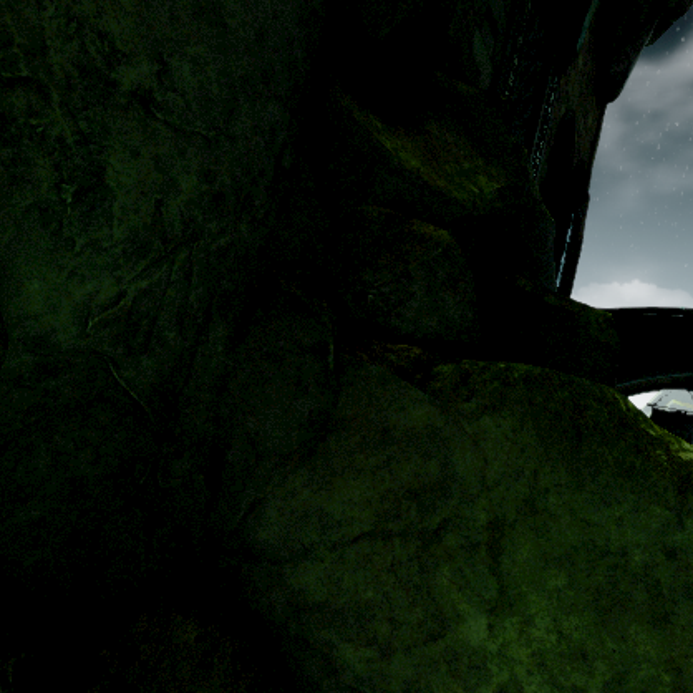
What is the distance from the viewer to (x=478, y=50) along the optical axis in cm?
977

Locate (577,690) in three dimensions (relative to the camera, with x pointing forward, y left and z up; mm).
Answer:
(2715, -1106, -1690)

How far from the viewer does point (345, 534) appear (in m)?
3.10

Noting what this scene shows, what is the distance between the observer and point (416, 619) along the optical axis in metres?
2.84

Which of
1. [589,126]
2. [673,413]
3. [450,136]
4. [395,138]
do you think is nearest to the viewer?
[395,138]

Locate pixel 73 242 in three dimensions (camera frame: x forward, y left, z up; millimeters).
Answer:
(2665, 1457, 548)

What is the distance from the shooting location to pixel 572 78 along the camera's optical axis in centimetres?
1714

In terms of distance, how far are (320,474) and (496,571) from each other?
3.60 ft

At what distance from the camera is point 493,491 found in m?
3.15

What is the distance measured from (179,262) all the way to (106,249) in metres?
0.48

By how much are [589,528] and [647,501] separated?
0.39 metres

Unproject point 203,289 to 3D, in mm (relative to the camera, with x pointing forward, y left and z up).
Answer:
(3367, 948, 366)

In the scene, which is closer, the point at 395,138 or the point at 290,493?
the point at 290,493

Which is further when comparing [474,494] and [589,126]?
[589,126]

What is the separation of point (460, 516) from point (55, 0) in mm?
3348

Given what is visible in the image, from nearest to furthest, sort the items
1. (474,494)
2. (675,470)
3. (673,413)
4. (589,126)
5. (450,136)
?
(474,494), (675,470), (450,136), (589,126), (673,413)

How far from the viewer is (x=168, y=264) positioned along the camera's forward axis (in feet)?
10.2

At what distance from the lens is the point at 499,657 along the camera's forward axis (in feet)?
8.79

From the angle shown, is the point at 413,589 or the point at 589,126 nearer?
the point at 413,589

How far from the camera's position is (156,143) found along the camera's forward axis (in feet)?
9.78

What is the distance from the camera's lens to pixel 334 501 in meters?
3.20

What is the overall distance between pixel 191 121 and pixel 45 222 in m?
1.13

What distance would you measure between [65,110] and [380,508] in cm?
274
